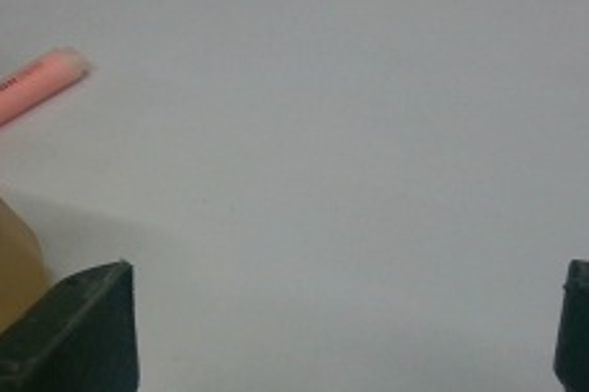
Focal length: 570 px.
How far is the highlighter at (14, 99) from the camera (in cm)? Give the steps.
Actual span ≈ 2.3 cm
Edge pixels: (2, 77), (23, 114)
Span in pixels = √((23 - 2)² + (114 - 77)²) = 43 px
Distance = focal length · actual span / span in pixels = 570 · 2.3 / 43 = 30.5 cm
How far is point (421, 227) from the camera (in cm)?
22.0
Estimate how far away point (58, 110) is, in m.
0.318
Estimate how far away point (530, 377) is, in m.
0.175
